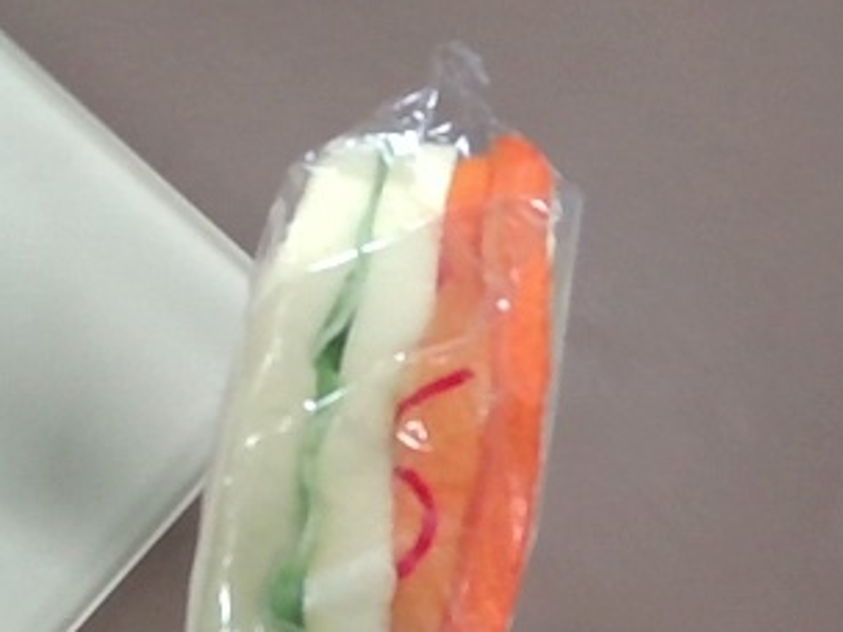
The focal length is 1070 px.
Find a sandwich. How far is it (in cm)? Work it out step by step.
Position in the image: (372, 539)
Opposite edges: (203, 520), (520, 588)
Size in pixels = sqrt((520 - 203)^2 + (588 - 520)^2) = 324 px
True size ≈ 3.9 cm
Distance = focal length * true size / size in pixels = 1070 * 3.9 / 324 = 12.9 cm
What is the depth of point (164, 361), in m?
0.499
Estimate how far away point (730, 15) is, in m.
0.523
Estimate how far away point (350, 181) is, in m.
0.143
